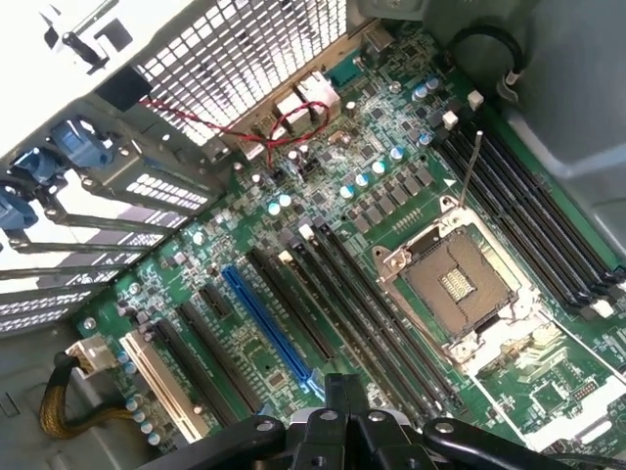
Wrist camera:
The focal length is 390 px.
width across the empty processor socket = 4.8 cm.
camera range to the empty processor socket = 25.2 cm.
